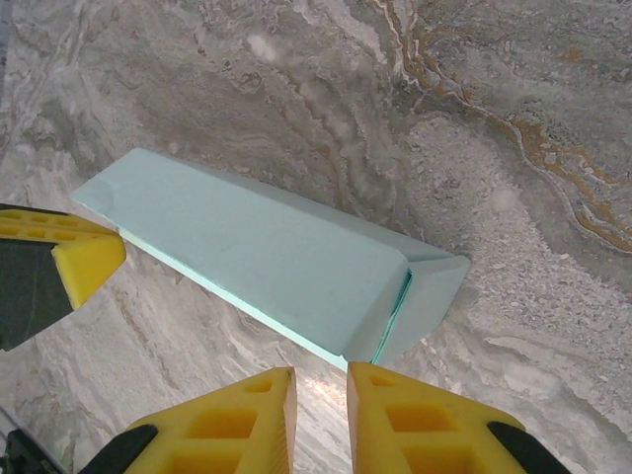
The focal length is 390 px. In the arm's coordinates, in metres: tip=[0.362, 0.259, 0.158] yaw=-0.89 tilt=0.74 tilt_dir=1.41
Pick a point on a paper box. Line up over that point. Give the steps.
Paper box: pixel (268, 251)
Spot straight below the gripper: (387, 350)
Gap right in the picture: about -0.034 m
Gap up in the picture: about 0.035 m
Picture right, in the arm's axes = (cos(yaw), sin(yaw)) = (cos(-0.89), sin(-0.89)) = (0.629, -0.777)
Picture up, in the arm's axes = (-sin(yaw), cos(yaw)) = (0.777, 0.629)
Move = gap right * picture right + gap up * picture up = -0.034 * (0.629, -0.777) + 0.035 * (0.777, 0.629) = (0.006, 0.048) m
Target = tip + move = (0.362, 0.259) + (0.006, 0.048) = (0.368, 0.307) m
Distance to move = sqrt(0.006^2 + 0.048^2) = 0.048 m
Lined up before the move (within 0.02 m)? 0.048 >= 0.02, so no
